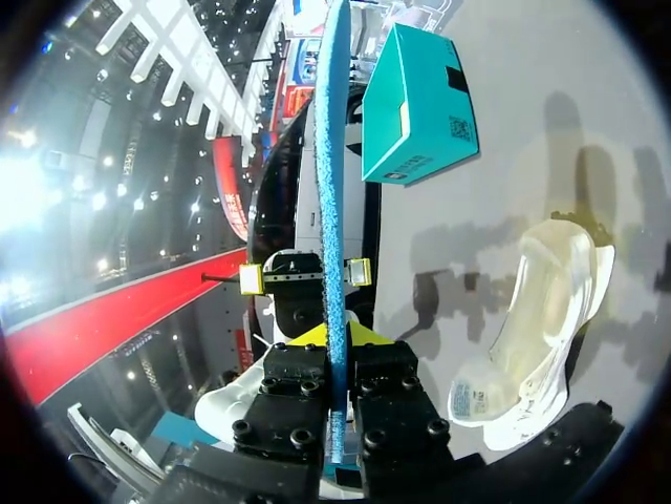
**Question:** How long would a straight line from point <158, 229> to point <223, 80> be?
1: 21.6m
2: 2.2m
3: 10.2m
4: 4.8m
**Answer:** 4

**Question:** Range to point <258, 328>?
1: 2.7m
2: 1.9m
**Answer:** 1

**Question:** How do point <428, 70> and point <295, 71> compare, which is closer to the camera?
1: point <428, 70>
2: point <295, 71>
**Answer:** 1

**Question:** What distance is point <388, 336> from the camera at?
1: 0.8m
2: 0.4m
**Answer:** 1

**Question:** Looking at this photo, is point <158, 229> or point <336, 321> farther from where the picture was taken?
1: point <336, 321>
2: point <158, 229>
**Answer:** 2

